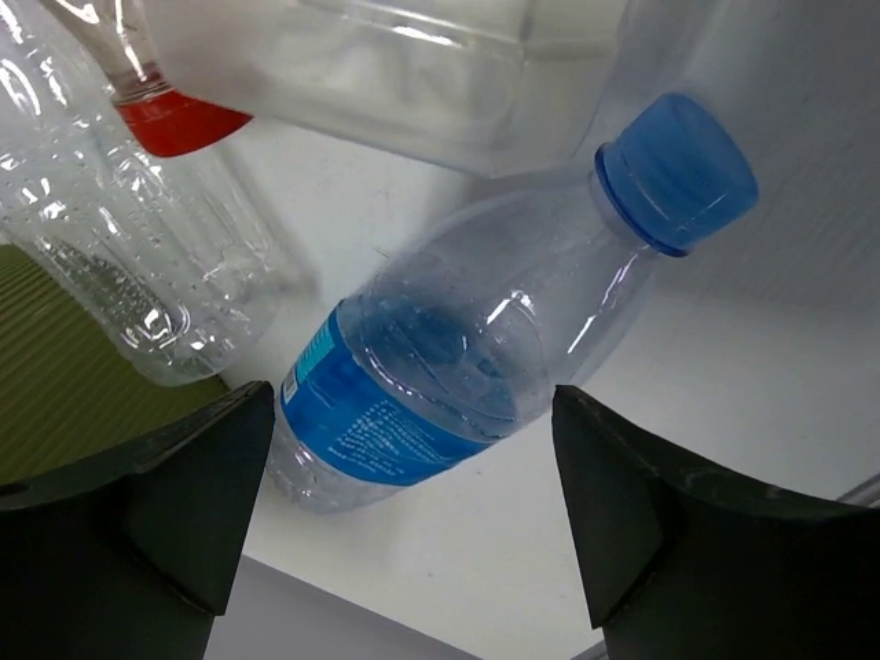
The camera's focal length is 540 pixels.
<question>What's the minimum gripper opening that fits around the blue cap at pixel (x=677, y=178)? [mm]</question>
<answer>29 mm</answer>
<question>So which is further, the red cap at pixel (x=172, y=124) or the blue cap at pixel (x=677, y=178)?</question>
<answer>The red cap</answer>
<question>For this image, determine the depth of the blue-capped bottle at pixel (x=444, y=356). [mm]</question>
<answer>175 mm</answer>
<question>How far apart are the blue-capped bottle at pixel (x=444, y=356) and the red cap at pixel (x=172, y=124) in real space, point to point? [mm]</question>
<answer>104 mm</answer>
